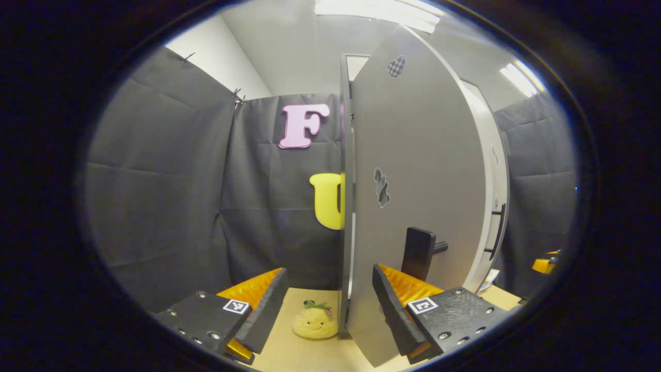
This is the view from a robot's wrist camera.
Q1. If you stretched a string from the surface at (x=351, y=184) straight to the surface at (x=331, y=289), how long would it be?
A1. Approximately 84.9 cm

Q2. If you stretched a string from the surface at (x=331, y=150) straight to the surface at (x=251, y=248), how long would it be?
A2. Approximately 75.9 cm

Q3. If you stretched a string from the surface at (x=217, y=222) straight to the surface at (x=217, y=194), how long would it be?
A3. Approximately 18.1 cm

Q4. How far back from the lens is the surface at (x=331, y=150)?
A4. Approximately 86.1 cm

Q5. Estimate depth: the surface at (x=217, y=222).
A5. Approximately 74.3 cm

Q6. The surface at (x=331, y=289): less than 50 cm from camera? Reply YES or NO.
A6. NO

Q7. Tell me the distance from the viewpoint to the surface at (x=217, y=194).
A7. Approximately 76.9 cm

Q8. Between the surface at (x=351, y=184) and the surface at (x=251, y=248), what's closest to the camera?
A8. The surface at (x=351, y=184)

